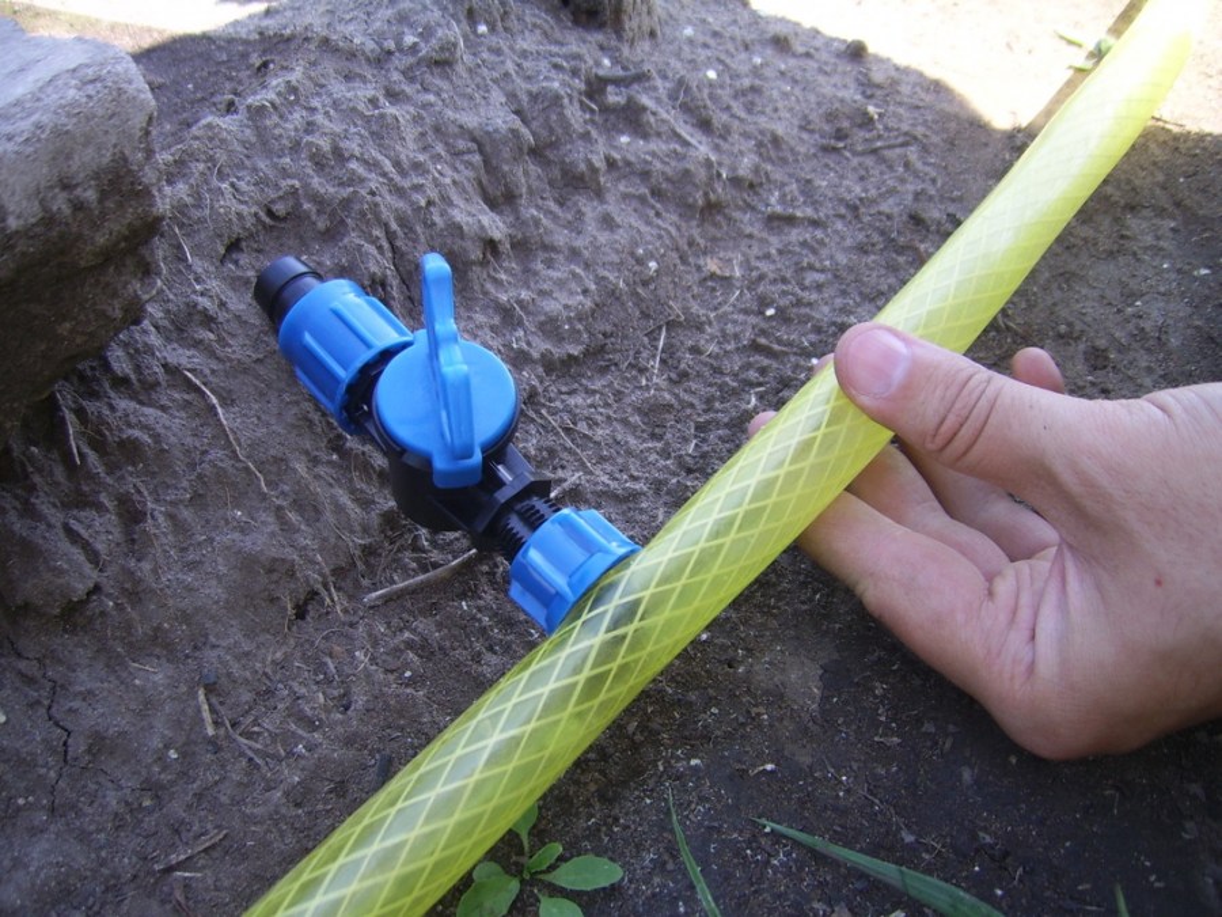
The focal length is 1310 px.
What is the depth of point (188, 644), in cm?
27.7
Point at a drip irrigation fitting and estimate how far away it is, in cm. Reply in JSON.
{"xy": [439, 425], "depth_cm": 25.7}
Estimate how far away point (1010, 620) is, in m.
0.268
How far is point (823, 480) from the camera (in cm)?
27.8
